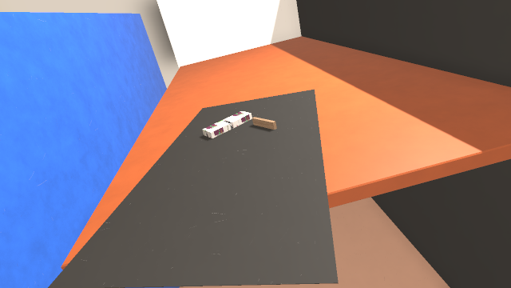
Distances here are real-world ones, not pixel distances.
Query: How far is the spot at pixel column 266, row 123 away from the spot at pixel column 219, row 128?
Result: 4.7 inches
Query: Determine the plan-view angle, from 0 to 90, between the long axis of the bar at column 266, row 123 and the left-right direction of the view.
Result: 49 deg
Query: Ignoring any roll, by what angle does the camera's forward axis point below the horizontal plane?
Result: 25 deg
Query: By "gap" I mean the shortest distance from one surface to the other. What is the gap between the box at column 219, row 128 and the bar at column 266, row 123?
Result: 1.4 inches
